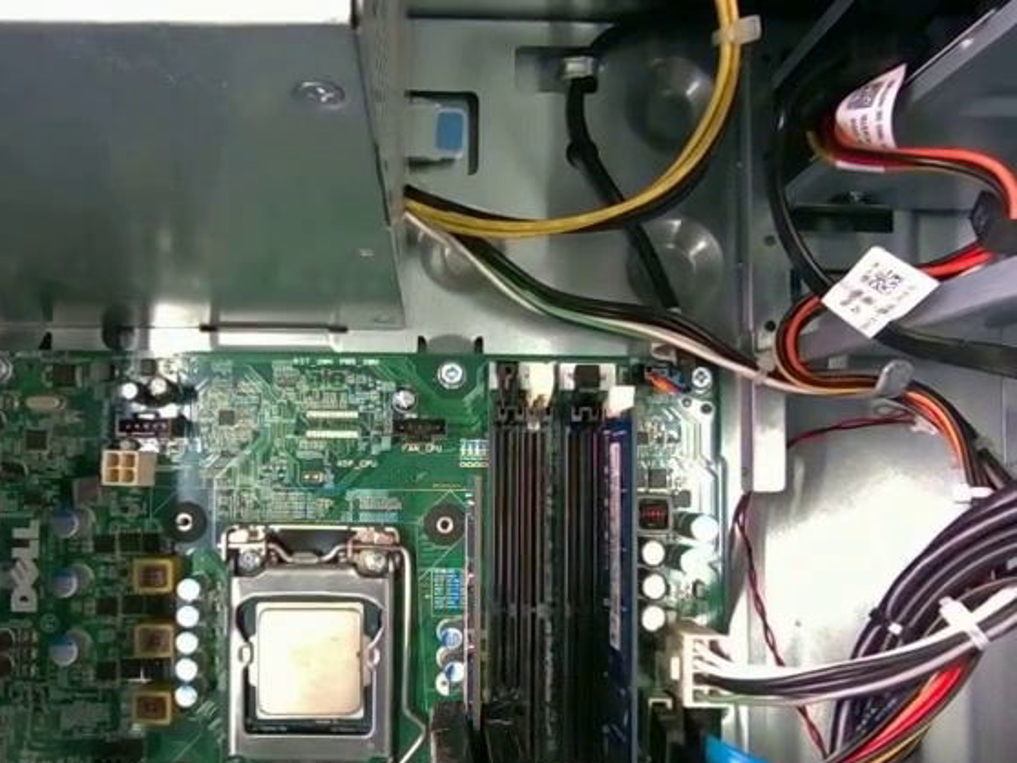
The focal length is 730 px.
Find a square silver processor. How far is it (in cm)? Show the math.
Position in the image: (309, 643)
Endpoints: (308, 603), (308, 718)
Size in pixels = 718 - 603 = 115 px
True size: about 3.2 cm
Depth = focal length * true size / size in pixels = 730 * 3.2 / 115 = 20.3 cm
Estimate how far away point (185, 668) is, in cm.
20.0
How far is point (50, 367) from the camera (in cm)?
21.1
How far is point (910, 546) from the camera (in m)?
0.227
